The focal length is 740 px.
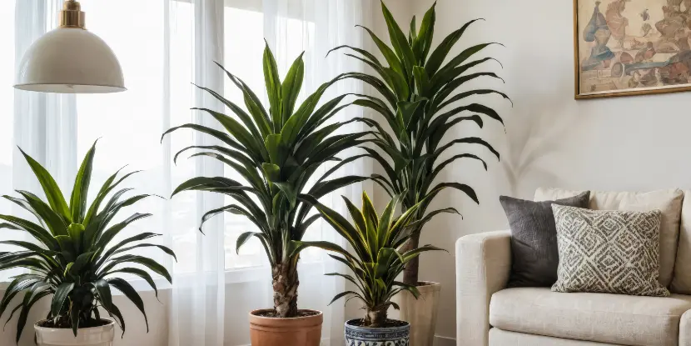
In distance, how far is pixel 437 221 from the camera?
4723 millimetres

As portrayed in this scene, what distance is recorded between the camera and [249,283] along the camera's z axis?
4.12 metres

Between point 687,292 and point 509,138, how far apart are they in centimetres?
136

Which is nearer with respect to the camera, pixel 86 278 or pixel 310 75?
pixel 86 278

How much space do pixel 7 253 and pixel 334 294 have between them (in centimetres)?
202

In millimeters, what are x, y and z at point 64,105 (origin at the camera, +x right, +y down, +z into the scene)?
(-1287, -309, 3410)

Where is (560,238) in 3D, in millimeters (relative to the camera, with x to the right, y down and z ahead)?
(989, 302, 3422)

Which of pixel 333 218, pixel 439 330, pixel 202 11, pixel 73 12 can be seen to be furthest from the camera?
pixel 439 330

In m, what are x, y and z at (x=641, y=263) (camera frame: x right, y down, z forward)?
(1.27, 0.39, 3.20)

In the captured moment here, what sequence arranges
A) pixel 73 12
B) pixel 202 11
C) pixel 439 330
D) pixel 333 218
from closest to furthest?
pixel 73 12, pixel 333 218, pixel 202 11, pixel 439 330

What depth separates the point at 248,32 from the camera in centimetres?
411

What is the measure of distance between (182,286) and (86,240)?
0.98m

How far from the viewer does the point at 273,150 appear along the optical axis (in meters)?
3.21

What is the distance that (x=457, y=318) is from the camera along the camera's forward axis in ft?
11.7

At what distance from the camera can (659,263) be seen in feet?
10.9

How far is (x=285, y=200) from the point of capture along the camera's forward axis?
3.31 meters

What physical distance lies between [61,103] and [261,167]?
0.98m

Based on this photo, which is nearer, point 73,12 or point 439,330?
point 73,12

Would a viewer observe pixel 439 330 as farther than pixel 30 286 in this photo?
Yes

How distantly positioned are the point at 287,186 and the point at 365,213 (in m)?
0.41

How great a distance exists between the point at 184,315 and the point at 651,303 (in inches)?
86.7

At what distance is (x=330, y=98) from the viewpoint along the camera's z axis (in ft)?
14.5

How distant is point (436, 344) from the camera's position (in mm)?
4598
